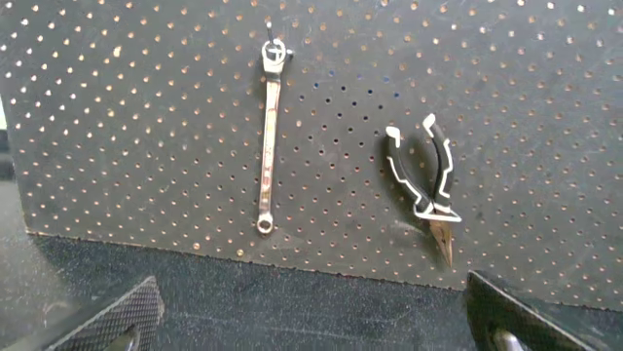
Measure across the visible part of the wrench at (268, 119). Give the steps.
True size ≈ 19.5 cm
Edges: (257, 227), (278, 39)
Size in the image = √((278 − 257)² + (227 − 39)²) = 189 px
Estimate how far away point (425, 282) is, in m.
0.36
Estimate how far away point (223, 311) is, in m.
0.31
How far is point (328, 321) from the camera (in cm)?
31.2
